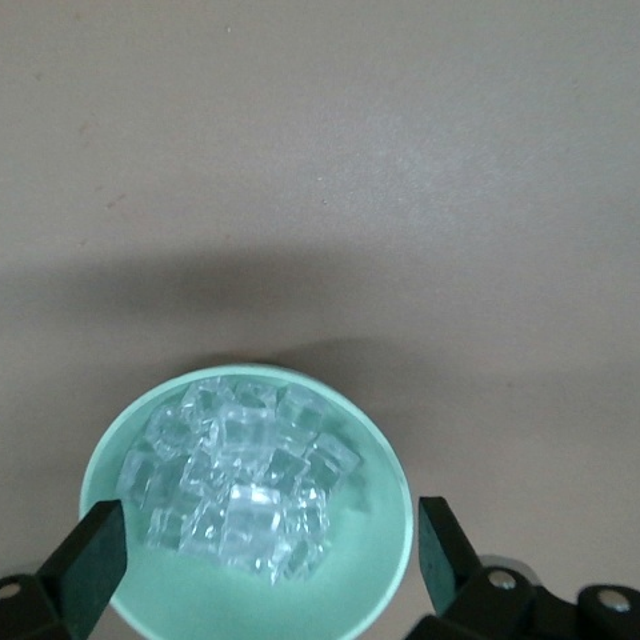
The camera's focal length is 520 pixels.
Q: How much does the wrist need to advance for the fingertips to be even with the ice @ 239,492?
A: 2.6 inches
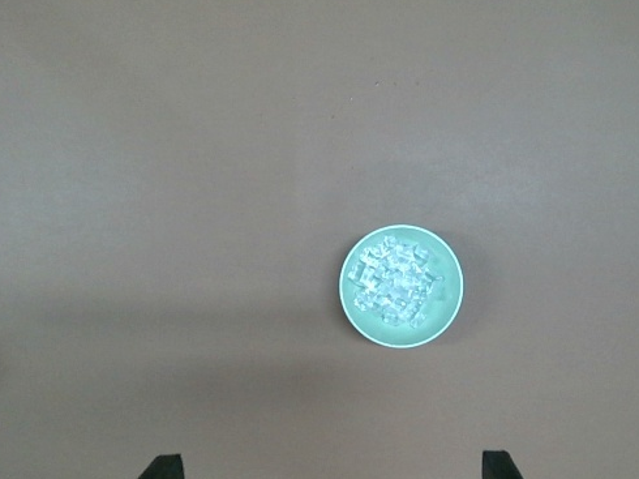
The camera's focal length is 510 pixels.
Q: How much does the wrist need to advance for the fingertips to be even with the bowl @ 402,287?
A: 16.3 inches
